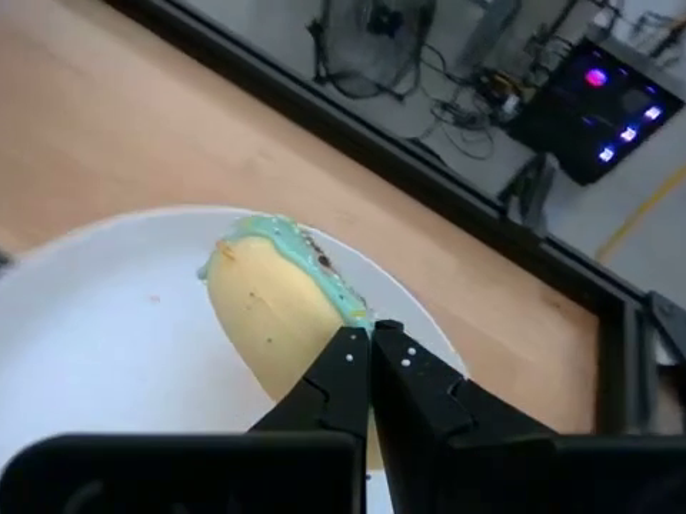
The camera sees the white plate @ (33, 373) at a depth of 14.4 cm.
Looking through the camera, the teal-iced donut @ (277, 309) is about 11.0 cm away.
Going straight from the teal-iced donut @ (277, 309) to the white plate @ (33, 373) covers 9.5 cm.
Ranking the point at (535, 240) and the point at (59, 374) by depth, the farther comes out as the point at (535, 240).
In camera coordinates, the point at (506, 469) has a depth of 4.4 cm.
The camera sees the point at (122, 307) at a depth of 16.9 cm.
